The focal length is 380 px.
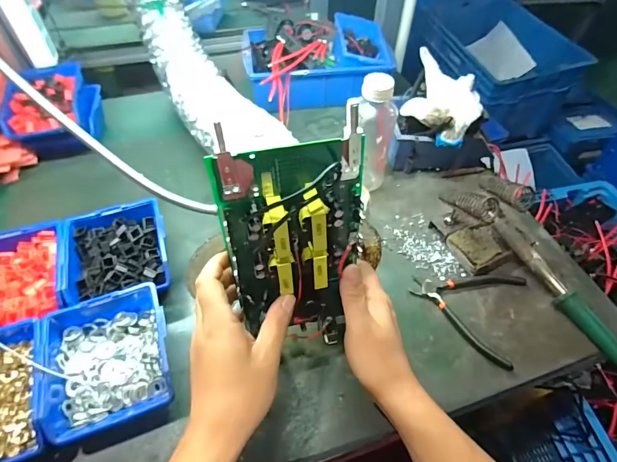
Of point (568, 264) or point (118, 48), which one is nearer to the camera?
point (568, 264)

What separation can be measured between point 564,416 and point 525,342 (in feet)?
0.996

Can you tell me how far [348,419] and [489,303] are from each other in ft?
0.799

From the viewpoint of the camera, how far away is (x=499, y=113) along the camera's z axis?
1.258m

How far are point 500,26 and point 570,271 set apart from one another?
158.9 cm

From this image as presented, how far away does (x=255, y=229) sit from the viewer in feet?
1.037

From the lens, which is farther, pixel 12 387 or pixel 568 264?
pixel 568 264

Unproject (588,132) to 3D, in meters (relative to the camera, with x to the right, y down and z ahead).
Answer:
(1.183, -0.417, 1.589)

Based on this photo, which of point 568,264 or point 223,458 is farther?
point 568,264

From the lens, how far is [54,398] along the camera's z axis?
14.96 inches

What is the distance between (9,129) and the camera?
2.018ft

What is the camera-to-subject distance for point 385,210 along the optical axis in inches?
23.73

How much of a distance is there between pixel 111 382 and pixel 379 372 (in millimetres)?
285

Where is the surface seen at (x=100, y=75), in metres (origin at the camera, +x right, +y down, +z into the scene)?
(-0.976, -0.731, 1.770)

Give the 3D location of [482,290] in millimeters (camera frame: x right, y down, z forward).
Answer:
(235, 80, 509)

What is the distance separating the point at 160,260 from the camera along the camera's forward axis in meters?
0.472

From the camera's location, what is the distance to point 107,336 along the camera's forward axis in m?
0.435

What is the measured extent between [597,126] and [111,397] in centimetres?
195.5

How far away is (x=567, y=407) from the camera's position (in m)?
0.633

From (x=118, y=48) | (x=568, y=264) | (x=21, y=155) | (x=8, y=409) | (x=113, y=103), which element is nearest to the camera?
(x=8, y=409)

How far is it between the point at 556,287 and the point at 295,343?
13.56 inches

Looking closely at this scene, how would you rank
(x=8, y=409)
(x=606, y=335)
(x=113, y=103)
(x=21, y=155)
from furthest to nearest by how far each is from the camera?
(x=113, y=103) → (x=21, y=155) → (x=606, y=335) → (x=8, y=409)

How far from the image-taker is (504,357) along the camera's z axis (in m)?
0.448
